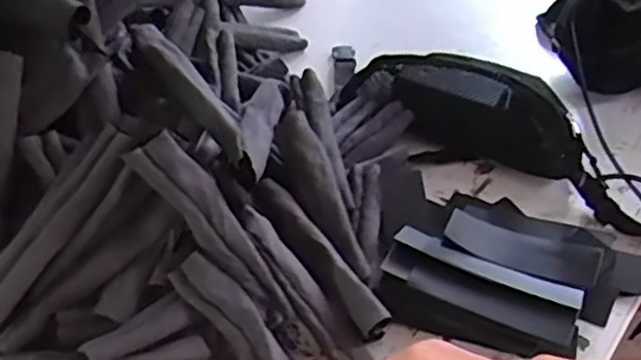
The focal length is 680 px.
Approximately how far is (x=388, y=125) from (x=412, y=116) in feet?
0.100

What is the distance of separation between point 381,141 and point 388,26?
1.995 feet

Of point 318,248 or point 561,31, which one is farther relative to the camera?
point 561,31

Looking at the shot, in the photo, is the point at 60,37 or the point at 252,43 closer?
the point at 60,37

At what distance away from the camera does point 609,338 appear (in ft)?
2.108

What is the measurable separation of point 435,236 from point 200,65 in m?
0.305

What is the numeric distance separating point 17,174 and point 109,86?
10.6 centimetres

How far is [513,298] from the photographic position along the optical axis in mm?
598

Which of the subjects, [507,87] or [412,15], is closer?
[507,87]

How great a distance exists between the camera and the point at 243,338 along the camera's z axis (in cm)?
56.0

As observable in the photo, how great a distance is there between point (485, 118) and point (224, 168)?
0.315m

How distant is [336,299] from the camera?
1.979ft

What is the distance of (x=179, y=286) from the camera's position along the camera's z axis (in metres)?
0.569

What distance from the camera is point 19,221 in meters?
0.578

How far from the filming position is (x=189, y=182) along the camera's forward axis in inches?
21.88

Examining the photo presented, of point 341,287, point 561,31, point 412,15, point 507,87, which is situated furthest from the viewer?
point 412,15

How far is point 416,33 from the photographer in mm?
1299

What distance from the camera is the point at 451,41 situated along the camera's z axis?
1.155 m

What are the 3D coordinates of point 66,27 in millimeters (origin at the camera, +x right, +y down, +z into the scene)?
(-204, -123, 580)

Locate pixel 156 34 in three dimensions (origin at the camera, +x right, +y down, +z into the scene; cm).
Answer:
(-14.8, -13.2, 64.6)

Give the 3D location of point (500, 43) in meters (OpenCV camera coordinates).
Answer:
(0.299, -0.226, 1.123)

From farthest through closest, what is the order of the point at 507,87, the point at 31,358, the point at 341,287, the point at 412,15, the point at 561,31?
the point at 412,15 → the point at 561,31 → the point at 507,87 → the point at 341,287 → the point at 31,358

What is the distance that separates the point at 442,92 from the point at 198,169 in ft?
1.176
